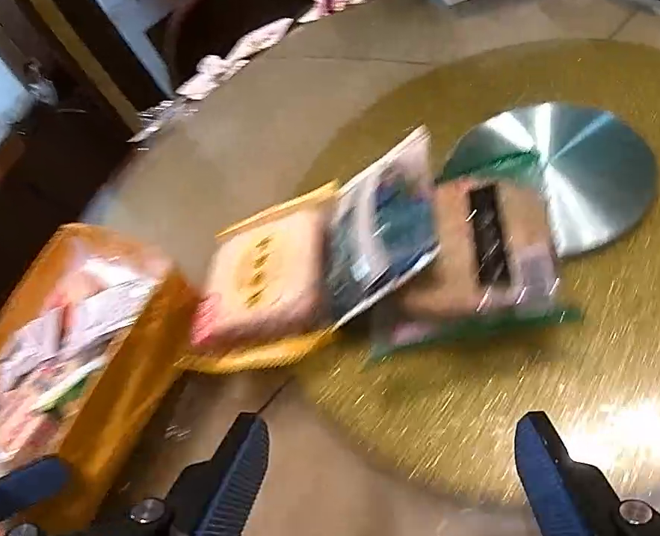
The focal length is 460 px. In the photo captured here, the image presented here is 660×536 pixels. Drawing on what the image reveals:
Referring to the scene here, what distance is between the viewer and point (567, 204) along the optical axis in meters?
0.195

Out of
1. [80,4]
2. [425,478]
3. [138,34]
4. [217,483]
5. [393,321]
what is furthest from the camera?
[138,34]

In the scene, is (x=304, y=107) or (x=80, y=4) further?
(x=80, y=4)

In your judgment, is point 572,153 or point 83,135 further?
point 83,135

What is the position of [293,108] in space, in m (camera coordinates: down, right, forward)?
(-0.165, -0.041, 0.456)

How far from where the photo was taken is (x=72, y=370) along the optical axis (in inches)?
9.45

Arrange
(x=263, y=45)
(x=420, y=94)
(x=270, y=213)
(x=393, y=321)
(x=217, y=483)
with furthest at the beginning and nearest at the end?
1. (x=263, y=45)
2. (x=420, y=94)
3. (x=270, y=213)
4. (x=393, y=321)
5. (x=217, y=483)

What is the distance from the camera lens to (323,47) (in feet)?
1.764

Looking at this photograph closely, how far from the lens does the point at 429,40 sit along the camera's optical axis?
405 millimetres

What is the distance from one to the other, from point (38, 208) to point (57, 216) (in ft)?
0.228

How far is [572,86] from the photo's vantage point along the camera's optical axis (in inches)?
10.02

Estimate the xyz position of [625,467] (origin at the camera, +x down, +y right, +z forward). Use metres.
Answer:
(0.068, 0.100, 0.123)

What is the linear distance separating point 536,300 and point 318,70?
422mm

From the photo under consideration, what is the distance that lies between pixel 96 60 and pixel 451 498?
175.7cm

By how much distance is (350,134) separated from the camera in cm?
32.9

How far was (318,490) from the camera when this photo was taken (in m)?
0.196

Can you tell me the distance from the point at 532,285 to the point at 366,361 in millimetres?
82

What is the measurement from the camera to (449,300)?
0.559 feet

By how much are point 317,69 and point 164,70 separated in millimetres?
1511

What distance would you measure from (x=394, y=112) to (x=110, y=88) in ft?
4.943

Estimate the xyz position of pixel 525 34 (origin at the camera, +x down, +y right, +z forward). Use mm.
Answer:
(-204, 158, 331)

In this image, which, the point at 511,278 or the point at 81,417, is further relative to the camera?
the point at 81,417

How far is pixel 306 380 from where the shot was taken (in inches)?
8.35
